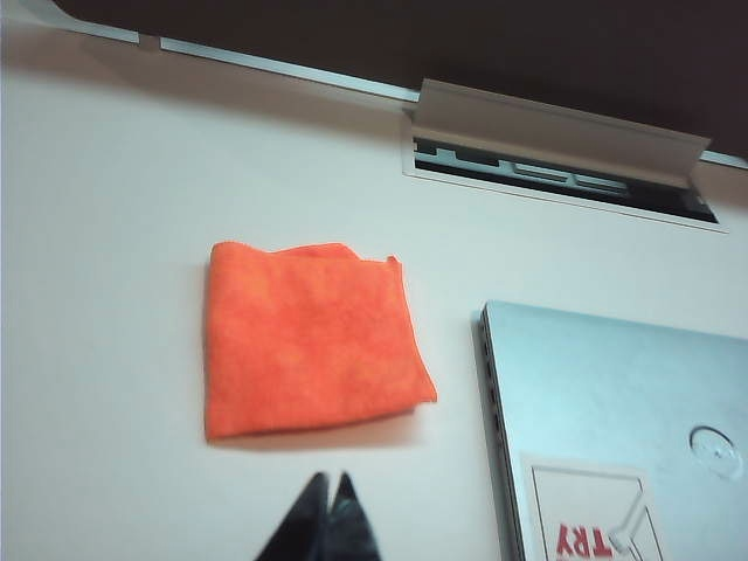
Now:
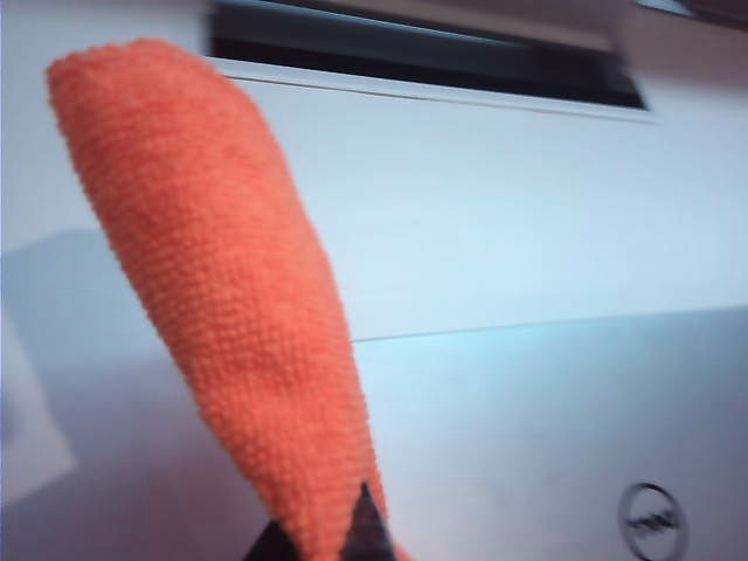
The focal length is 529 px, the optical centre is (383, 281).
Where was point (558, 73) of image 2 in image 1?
[648, 198]
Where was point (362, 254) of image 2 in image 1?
[503, 272]
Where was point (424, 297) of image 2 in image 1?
[542, 301]
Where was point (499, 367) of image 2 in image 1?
[591, 335]
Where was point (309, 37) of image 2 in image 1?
[476, 167]
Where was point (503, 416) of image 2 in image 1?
[592, 360]
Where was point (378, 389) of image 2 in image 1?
[510, 326]
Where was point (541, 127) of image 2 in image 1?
[634, 227]
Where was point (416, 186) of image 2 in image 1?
[540, 245]
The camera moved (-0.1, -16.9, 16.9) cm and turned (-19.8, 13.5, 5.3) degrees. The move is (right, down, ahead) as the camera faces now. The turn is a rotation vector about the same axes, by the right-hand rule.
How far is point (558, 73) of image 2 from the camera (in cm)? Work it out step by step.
In image 1: (648, 198)
Lens distortion: small
Corrected for the turn = (648, 198) rotated by (19.8, -13.5, -5.3) degrees = (511, -13)
Parallax in y = -13 - 73 = -86 px
Pixels from centre = -13 - 281 = -294 px
Depth = (focal length * move down - pixels from centre * move ahead) / parallax = (529 * (-16.9) - (-294) * 16.9) / (-86) = (-8940.1 - (-4968.6)) / (-86) = -3971.5 / (-86) = 46.2 cm
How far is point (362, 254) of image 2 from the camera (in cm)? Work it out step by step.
In image 1: (503, 272)
Lens distortion: small
Corrected for the turn = (503, 272) rotated by (19.8, -13.5, -5.3) degrees = (369, 76)
Parallax in y = 76 - 254 = -178 px
Pixels from centre = 76 - 281 = -205 px
Depth = (focal length * move down - pixels from centre * move ahead) / parallax = (529 * (-16.9) - (-205) * 16.9) / (-178) = (-8940.1 - (-3464.5)) / (-178) = -5475.6 / (-178) = 30.8 cm
